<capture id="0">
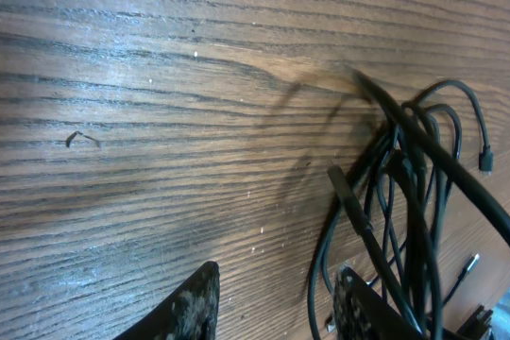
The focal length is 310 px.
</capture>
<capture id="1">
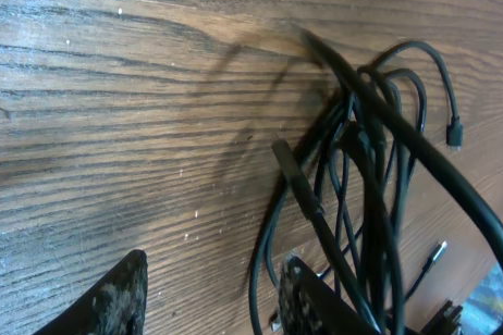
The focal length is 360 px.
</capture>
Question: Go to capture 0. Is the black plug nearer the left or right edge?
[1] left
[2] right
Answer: 2

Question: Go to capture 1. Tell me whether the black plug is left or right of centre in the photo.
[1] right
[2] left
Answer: 1

